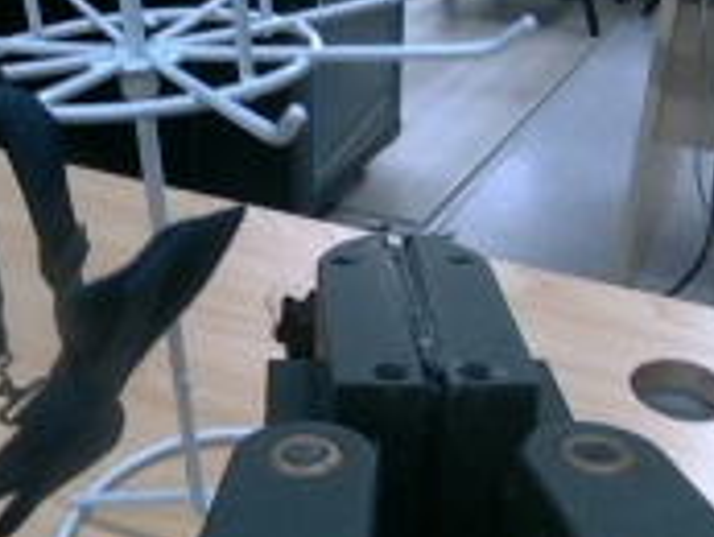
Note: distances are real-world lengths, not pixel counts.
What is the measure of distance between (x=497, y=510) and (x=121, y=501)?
1.026 feet

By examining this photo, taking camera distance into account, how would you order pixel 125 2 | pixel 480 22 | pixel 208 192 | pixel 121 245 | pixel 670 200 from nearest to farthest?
1. pixel 125 2
2. pixel 121 245
3. pixel 208 192
4. pixel 670 200
5. pixel 480 22

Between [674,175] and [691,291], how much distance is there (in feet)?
0.732

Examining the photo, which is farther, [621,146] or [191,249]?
[621,146]

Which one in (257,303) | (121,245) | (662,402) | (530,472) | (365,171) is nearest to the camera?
(530,472)

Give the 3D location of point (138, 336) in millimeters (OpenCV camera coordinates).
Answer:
(-51, 16, 206)

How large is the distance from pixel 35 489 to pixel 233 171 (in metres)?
1.402

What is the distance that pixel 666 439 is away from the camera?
41.3 cm

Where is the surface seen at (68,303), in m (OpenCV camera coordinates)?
(-0.064, 0.008, 0.197)

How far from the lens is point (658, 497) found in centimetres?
6.7

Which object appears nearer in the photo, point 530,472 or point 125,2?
point 530,472

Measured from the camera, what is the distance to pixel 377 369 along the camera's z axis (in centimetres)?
8.5

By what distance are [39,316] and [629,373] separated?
31.6 cm

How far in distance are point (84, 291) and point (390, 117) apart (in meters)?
1.997

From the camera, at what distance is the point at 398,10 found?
2.056 meters

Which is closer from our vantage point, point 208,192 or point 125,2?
point 125,2

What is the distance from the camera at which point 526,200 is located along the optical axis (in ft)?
6.681

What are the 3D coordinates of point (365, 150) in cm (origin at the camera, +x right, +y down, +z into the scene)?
(1.7, -27.0, 206.4)

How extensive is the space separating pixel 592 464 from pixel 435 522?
0.018 meters

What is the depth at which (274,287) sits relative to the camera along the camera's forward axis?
521mm

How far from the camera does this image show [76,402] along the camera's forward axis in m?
0.228

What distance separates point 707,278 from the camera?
1.753 m

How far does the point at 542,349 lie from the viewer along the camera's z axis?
1.552ft
